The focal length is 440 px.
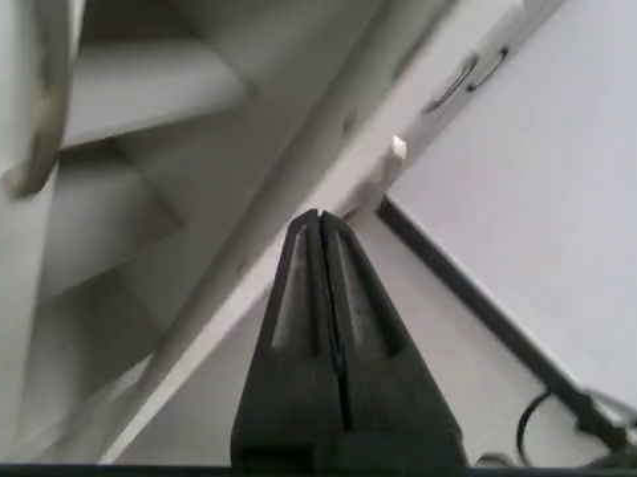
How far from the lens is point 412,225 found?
1170 mm

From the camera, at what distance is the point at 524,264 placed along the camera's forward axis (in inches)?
42.02

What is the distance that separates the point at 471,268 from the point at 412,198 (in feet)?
0.781

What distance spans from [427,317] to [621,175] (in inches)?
20.10

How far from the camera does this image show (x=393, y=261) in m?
1.154

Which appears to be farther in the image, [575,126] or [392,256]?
[392,256]

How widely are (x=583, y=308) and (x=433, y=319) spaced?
337mm

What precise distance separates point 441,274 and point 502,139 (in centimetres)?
39.3

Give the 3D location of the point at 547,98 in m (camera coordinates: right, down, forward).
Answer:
(0.458, -0.282, 0.899)

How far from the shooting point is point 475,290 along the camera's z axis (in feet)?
3.818

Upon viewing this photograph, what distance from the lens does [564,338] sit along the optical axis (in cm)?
109.4

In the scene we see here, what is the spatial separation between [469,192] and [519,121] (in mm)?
193

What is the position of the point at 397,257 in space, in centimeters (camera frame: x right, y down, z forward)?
(20.7, 5.1, 117.2)

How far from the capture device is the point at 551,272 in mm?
1045

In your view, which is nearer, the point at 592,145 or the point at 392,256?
the point at 592,145

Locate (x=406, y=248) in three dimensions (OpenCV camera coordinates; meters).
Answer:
(0.239, 0.027, 1.208)

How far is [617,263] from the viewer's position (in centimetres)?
97.1

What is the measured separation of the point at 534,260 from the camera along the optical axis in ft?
3.455

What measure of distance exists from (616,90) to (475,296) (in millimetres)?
559

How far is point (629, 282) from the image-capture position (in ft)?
3.204
